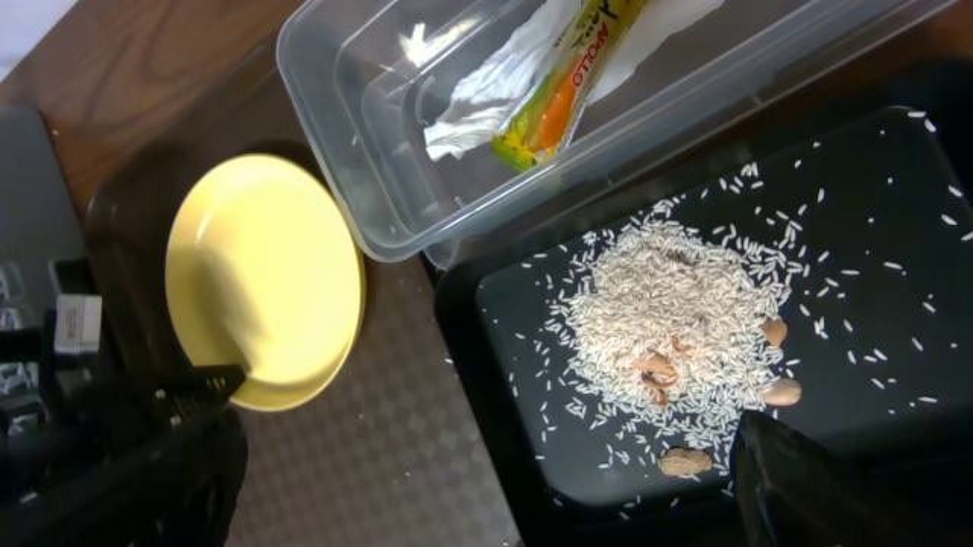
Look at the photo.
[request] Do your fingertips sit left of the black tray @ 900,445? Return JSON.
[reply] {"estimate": true}
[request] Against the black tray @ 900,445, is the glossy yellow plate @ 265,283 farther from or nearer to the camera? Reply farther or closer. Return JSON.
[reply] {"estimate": "farther"}
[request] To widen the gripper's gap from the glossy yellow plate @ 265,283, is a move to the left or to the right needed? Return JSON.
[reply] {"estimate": "right"}
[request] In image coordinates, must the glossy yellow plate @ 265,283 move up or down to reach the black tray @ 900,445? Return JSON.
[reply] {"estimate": "down"}
